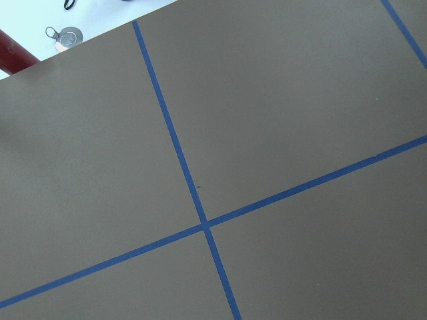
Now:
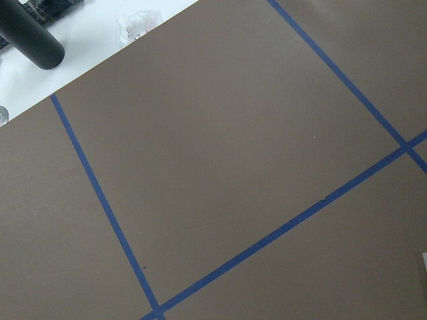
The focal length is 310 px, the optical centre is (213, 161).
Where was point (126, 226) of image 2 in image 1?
[187, 148]
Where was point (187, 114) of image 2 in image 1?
[258, 58]
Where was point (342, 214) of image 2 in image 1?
[390, 171]
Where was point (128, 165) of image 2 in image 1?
[196, 95]
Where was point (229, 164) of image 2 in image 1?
[291, 110]
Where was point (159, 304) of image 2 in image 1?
[207, 219]
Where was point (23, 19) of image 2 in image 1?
out of view
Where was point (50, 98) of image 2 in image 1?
[131, 23]
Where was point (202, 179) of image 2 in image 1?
[263, 119]
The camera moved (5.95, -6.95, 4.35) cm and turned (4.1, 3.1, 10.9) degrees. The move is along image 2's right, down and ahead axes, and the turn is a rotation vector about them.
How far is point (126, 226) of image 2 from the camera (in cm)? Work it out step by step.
Same point in image 1: (187, 148)
Lens distortion: small
Without the rotation = (187, 148) rotated by (-4.1, -3.1, -10.9) degrees = (170, 177)
Parallax in y = 177 - 226 = -49 px
Pixels from centre = 177 - 161 = 16 px
Depth = (focal length * move down - pixels from centre * move ahead) / parallax = (310 * (-6.95) - 16 * 4.35) / (-49) = (-2154.5 - 69.6) / (-49) = -2224.1 / (-49) = 45.4 cm
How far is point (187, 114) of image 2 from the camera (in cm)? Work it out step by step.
Same point in image 1: (258, 58)
Lens distortion: small
Without the rotation = (258, 58) rotated by (-4.1, -3.1, -10.9) degrees = (223, 78)
Parallax in x = 223 - 187 = 36 px
Pixels from centre = 223 - 213 = 10 px
Depth = (focal length * move right - pixels from centre * move ahead) / parallax = (310 * 5.95 - 10 * 4.35) / 36 = (1844.5 - 43.5) / 36 = 1801 / 36 = 50.0 cm
